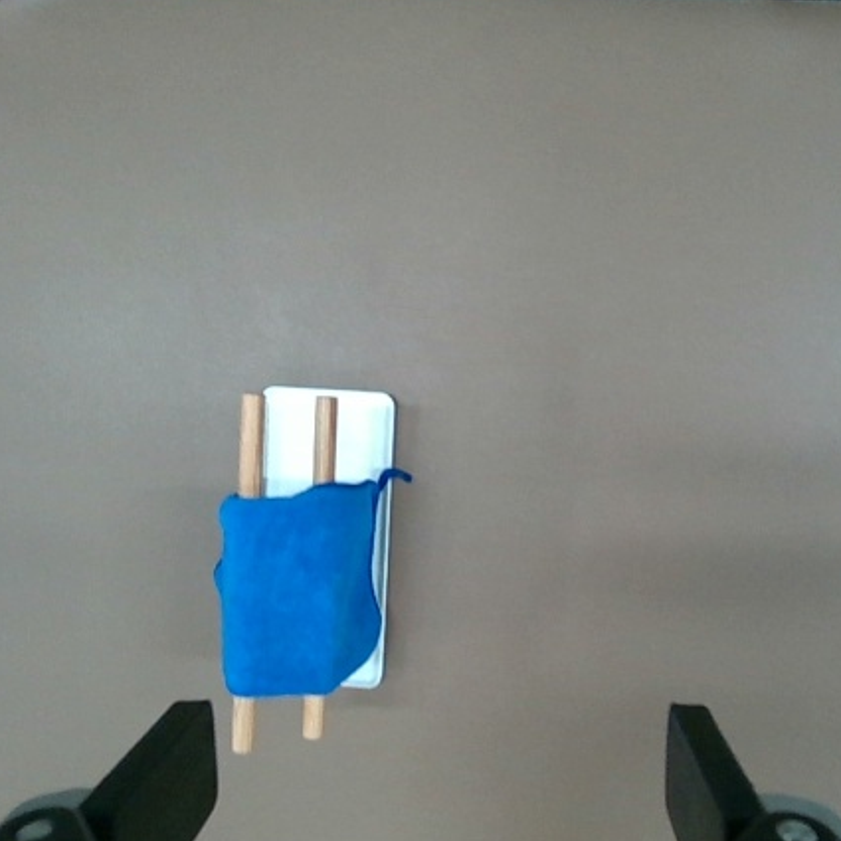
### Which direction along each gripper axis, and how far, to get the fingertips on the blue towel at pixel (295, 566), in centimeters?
left 11.8, down 3.7, forward 34.1

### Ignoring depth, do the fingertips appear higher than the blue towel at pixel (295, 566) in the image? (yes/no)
no

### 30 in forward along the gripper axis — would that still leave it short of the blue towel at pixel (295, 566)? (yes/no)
no

